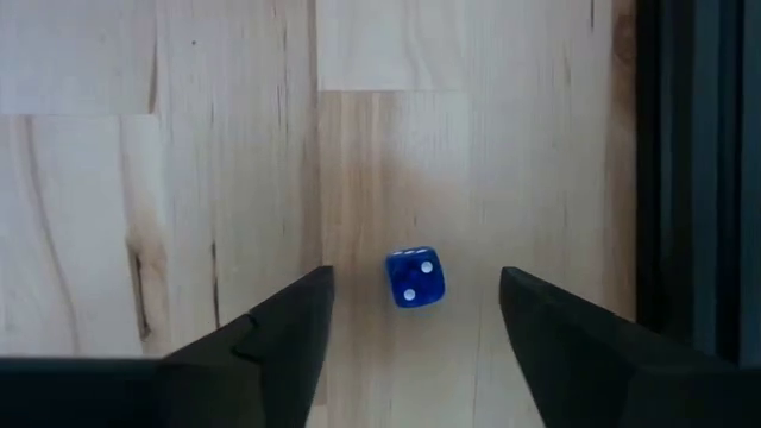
Work out how far the black frame rail is from the camera's viewpoint. Roughly is fine.
Answer: 102 millimeters
Before I do anything, I need to know how wide the tiny blue die is. Roughly is fine.
Answer: 14 millimeters
What's the distance from my viewpoint to the tiny blue die? Roughly is fine.
Answer: 101 millimeters
